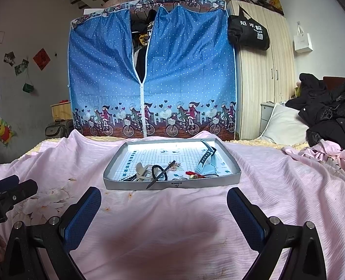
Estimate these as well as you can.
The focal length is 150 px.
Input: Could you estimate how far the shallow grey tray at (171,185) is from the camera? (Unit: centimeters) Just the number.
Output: 33.4
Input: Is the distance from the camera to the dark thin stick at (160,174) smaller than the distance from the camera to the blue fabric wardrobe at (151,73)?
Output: yes
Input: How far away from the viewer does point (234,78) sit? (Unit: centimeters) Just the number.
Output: 112.0
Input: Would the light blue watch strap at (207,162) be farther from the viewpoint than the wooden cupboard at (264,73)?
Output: no
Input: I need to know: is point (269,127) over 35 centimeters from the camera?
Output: yes
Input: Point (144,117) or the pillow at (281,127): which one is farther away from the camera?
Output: point (144,117)
